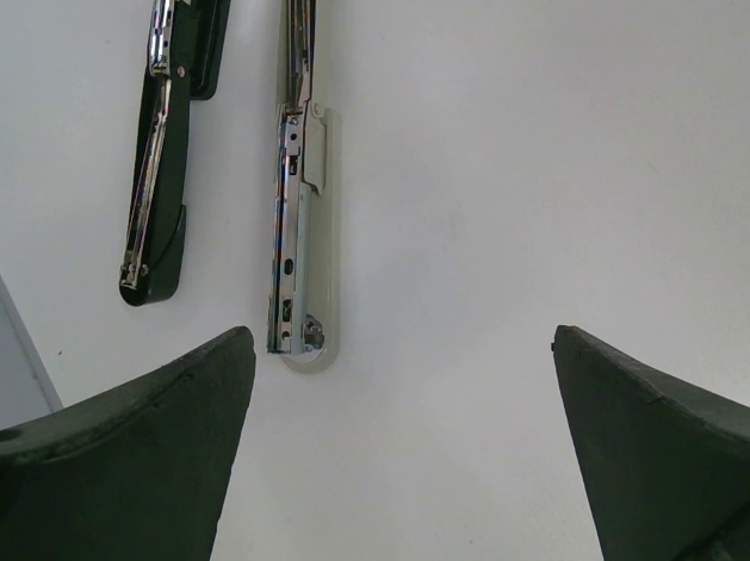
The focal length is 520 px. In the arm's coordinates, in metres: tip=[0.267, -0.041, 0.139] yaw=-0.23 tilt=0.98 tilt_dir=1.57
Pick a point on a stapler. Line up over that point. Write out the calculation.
Stapler: at (186, 24)
Spot straight below the gripper: (485, 324)
Gap right in the image ≈ -0.169 m
Gap up in the image ≈ 0.177 m
Image right, in the arm's axes = (cos(yaw), sin(yaw)) = (cos(-0.23), sin(-0.23)) = (0.974, -0.228)
Image up, in the arm's axes = (-sin(yaw), cos(yaw)) = (0.228, 0.974)
Move = gap right · image right + gap up · image up = -0.169 · (0.974, -0.228) + 0.177 · (0.228, 0.974) = (-0.124, 0.211) m
Target = tip + move = (0.267, -0.041) + (-0.124, 0.211) = (0.143, 0.170) m
Distance to move = √((-0.124)² + 0.211²) = 0.245 m
Lined up to begin with (within 0.02 m)? 0.245 ≥ 0.02, so no
